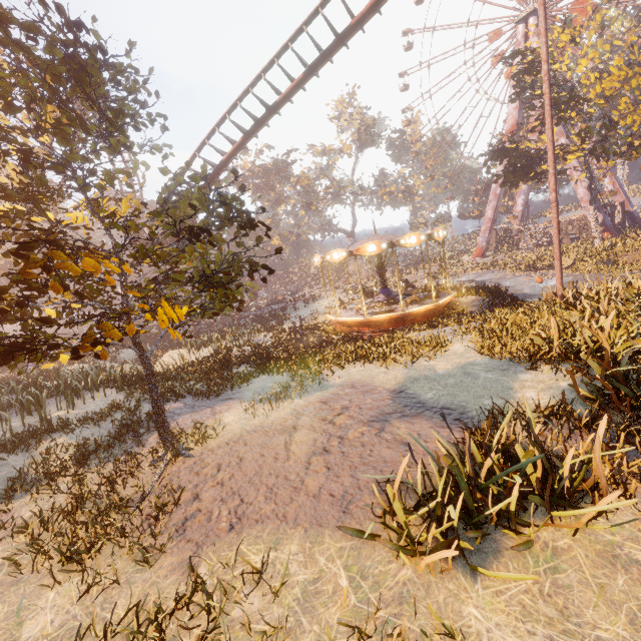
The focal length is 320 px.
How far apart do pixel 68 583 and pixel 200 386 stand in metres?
7.65

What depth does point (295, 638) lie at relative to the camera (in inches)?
125

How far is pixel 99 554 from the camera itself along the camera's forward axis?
4652mm

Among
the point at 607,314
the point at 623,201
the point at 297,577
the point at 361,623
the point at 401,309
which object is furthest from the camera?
the point at 623,201

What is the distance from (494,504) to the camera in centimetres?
400

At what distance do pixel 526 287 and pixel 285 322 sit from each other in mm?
18859

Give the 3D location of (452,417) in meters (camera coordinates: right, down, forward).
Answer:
(2.67, 1.96, 6.49)

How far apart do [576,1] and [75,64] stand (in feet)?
173

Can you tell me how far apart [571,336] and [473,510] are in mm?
6369

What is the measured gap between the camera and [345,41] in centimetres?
1493

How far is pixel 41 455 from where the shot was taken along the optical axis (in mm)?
7441

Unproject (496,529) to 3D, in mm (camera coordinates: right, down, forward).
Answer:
(2162, 2568, 3941)

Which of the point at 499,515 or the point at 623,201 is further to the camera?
the point at 623,201

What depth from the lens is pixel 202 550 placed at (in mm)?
4473

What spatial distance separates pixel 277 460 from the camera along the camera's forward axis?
20.6 feet

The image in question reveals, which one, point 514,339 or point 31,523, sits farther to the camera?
point 514,339

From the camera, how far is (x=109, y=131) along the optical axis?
204 inches

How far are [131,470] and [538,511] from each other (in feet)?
24.2

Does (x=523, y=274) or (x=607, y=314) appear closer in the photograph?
(x=607, y=314)

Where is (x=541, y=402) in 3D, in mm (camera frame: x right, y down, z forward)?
(4382, 1620, 6359)

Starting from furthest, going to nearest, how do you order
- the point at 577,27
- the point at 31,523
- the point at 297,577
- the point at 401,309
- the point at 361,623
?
the point at 577,27 → the point at 401,309 → the point at 31,523 → the point at 297,577 → the point at 361,623

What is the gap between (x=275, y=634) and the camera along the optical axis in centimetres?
325

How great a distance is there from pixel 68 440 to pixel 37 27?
348 inches
